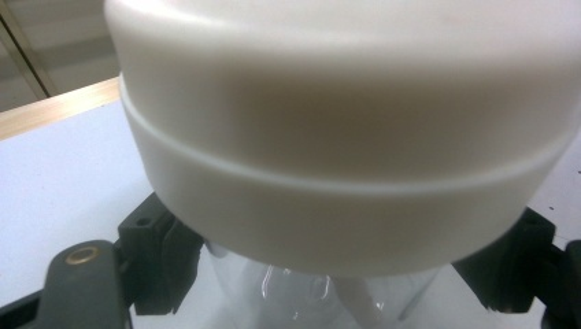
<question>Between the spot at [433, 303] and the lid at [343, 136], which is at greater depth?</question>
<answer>spot at [433, 303]</answer>
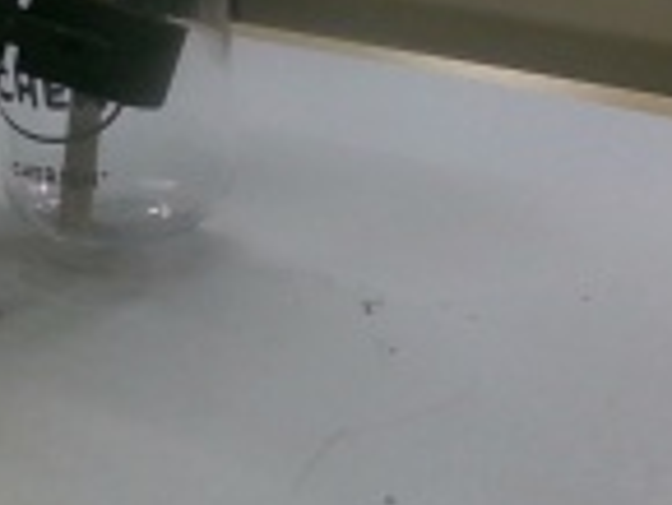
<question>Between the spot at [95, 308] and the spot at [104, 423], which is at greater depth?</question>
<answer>spot at [95, 308]</answer>
